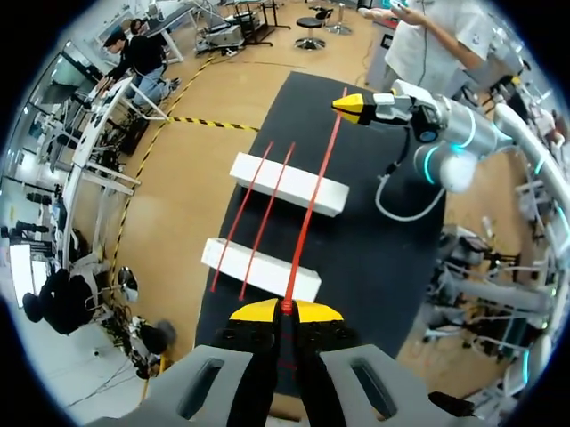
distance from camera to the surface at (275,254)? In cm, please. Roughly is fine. 52 cm
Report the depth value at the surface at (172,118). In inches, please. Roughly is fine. 58 in
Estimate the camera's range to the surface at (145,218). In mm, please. 1379 mm
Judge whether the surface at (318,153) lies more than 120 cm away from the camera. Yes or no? no
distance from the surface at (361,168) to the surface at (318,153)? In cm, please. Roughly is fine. 14 cm
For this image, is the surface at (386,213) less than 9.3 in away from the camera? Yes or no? no
